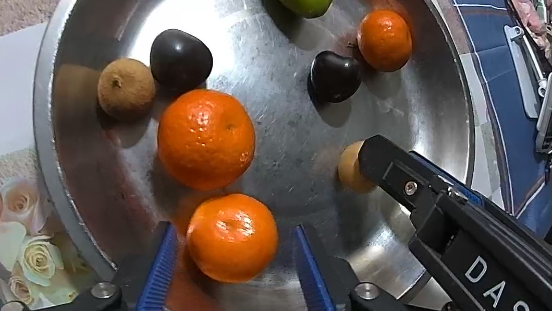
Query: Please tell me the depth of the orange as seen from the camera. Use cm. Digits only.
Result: 11.1
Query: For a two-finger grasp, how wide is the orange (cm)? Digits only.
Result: 3.6
